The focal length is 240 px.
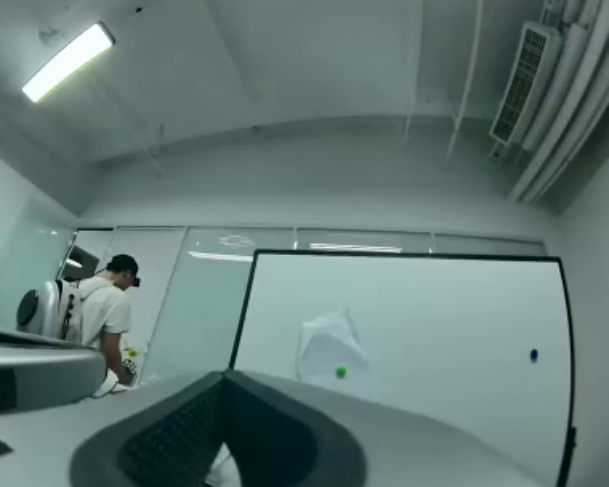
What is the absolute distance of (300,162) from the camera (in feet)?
7.904

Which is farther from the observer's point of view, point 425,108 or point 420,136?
point 420,136

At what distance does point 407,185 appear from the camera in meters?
2.177

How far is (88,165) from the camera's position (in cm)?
264.6

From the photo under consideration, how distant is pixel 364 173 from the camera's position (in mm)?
2269

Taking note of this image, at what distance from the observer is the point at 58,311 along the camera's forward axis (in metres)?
0.703

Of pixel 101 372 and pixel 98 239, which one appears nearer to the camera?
pixel 101 372

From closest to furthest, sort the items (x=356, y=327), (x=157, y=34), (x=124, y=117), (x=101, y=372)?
(x=101, y=372) → (x=356, y=327) → (x=157, y=34) → (x=124, y=117)

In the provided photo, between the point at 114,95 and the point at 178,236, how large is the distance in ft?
5.641

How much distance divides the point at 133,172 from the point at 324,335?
133.69 inches

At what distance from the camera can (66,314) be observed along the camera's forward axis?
0.740 metres

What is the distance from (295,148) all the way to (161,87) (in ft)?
4.897

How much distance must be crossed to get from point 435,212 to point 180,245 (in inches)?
90.57

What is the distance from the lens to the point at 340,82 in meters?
1.891

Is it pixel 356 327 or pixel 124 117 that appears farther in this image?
pixel 124 117

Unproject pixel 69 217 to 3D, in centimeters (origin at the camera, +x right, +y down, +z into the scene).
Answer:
(-324.7, -42.5, 236.1)

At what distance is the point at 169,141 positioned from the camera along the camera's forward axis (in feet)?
8.097

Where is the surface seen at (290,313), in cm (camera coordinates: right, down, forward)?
(-4.0, 23.7, 81.9)

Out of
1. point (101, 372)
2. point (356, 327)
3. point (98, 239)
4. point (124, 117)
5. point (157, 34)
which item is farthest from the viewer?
point (98, 239)

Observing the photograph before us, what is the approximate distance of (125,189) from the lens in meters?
2.624

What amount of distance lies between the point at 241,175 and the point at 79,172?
2.621m

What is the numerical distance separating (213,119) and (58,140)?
2289 millimetres

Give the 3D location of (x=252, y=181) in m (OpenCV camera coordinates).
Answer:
(-0.502, -0.628, 2.376)
